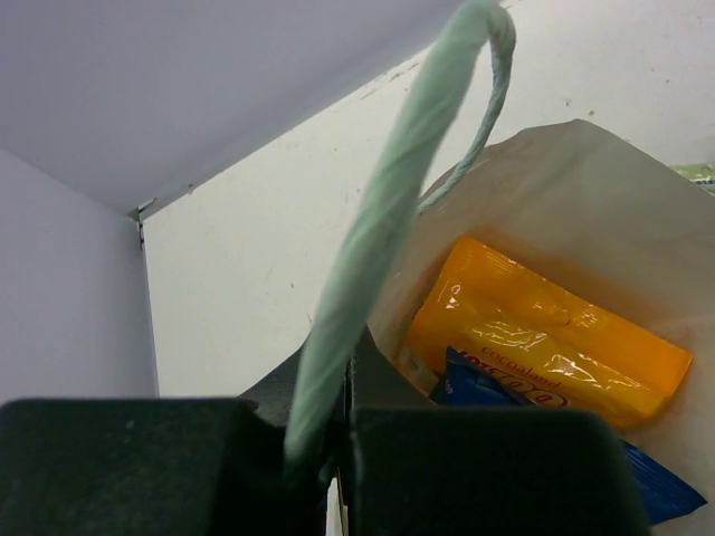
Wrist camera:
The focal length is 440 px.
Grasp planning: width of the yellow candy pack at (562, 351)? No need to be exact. ~0.06 m
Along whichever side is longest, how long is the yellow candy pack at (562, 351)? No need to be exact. ~0.12 m
